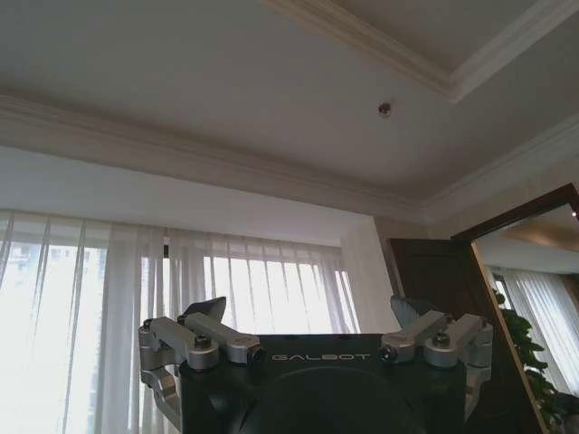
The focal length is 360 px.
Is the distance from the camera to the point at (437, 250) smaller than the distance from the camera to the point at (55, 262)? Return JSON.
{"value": false}
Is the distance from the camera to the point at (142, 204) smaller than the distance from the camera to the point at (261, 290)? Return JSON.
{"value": true}
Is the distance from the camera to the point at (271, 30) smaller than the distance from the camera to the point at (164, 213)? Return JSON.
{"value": true}
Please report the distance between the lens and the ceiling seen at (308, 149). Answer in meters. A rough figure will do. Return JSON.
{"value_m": 2.3}
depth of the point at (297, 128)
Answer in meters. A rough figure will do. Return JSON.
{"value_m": 2.1}
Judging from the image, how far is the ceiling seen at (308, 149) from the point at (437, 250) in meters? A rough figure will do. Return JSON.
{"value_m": 1.3}
